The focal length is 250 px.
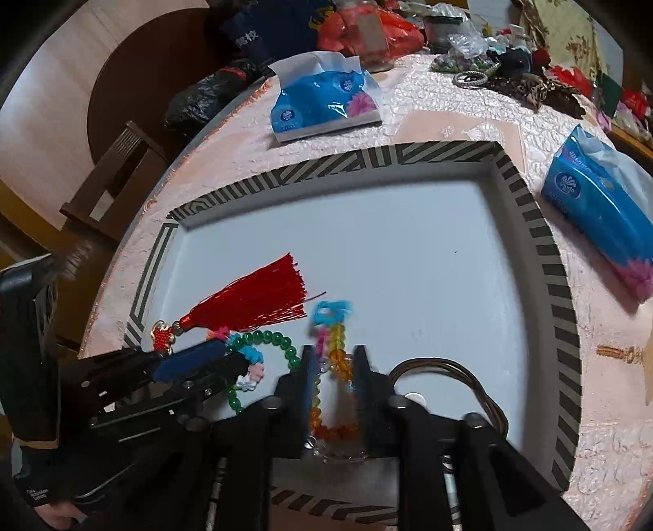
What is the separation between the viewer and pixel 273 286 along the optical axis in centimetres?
17.9

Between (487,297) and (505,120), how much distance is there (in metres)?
0.241

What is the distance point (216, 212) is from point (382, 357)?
0.216m

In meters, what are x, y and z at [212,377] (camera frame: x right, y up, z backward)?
(-0.066, -0.050, -0.128)

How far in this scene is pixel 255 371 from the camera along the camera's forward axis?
0.520 feet

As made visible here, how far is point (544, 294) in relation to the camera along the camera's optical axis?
104 millimetres

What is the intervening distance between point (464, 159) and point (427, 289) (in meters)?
0.111

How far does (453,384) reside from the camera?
0.119m

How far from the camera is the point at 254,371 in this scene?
0.159 m

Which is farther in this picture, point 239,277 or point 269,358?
point 239,277

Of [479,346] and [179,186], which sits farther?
[179,186]

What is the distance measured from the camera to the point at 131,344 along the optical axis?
0.184 m

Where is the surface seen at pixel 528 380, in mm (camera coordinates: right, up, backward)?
(114, -51, -103)

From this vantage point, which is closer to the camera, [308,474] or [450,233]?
[308,474]

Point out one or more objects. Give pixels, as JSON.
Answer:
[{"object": "amber bead strand", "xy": [337, 347]}, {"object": "striped tray", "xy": [551, 262]}]

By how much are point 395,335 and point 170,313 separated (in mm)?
211

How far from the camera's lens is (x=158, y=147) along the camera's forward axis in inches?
24.78

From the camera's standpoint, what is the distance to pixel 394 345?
14.0cm
